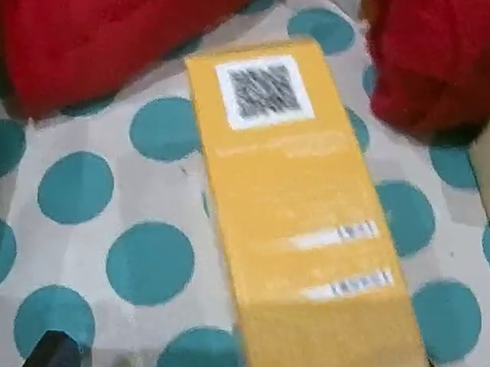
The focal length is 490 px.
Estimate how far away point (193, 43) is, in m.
0.166
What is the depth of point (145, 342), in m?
0.124
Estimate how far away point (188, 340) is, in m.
0.124
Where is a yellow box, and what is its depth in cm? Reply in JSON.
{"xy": [334, 355], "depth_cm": 7.4}
